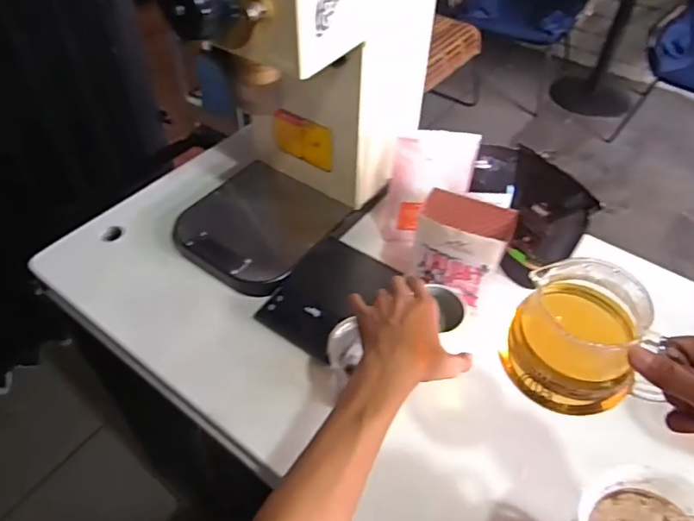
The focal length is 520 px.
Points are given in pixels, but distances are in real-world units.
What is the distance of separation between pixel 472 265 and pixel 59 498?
1322 millimetres

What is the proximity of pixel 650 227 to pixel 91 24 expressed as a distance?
2.25m

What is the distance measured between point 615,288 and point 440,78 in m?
1.94

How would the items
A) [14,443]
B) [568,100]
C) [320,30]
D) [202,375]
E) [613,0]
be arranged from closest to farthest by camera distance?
[320,30] → [202,375] → [14,443] → [613,0] → [568,100]

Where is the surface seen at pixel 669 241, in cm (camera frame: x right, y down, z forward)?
(138.8, -8.0, 224.7)

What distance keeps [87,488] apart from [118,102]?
3.509ft

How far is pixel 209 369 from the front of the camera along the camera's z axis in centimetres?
66.6

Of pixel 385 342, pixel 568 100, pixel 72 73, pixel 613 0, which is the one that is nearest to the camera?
pixel 385 342

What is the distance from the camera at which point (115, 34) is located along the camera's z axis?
134.1cm

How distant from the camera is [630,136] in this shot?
2.29m

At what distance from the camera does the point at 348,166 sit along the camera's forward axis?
32.06 inches

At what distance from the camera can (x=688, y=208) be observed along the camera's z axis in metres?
2.18

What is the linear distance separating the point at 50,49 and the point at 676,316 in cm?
141.1

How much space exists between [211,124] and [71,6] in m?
1.14

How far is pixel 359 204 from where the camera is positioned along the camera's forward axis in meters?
0.82

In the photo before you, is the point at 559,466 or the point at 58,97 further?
the point at 58,97

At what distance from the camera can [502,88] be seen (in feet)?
8.01

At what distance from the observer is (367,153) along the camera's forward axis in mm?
768

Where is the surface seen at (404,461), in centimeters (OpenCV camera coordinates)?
(6.6, 22.9, 59.6)

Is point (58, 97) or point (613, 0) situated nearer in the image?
point (58, 97)

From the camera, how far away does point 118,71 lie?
4.565 feet

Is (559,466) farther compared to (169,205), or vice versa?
(169,205)

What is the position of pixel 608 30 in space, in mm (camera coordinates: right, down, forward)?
(1175, -1034, 2349)
